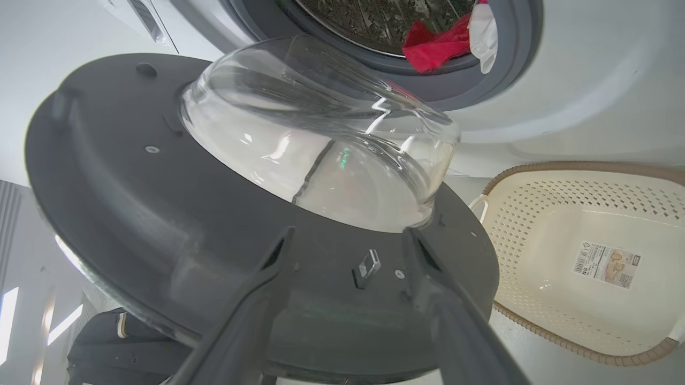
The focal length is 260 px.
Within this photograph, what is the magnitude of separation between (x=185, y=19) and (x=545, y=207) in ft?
1.884

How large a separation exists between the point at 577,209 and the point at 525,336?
24.8 cm

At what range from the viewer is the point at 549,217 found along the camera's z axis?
45.3 cm

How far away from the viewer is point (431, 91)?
1.228 ft

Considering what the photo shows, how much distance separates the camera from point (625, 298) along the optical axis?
1.171 feet

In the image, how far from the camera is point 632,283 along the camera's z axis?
35.7 centimetres

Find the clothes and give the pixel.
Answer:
(436,46)

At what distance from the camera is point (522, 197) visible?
437 millimetres

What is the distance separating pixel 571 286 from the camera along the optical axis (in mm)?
427

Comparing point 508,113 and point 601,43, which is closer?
point 601,43

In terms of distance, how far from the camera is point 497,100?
12.20 inches

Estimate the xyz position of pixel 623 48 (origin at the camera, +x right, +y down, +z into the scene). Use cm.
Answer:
(19.8, -9.8, 17.0)

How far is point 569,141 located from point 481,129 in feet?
0.363

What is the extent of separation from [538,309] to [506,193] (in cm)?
18.5

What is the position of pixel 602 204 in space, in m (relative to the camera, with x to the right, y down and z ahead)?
(0.414, 0.022, 0.396)

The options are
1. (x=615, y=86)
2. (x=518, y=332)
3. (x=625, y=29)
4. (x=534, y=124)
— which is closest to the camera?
(x=625, y=29)

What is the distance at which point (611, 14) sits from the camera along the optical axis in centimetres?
15.2

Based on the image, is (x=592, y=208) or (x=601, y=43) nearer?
(x=601, y=43)
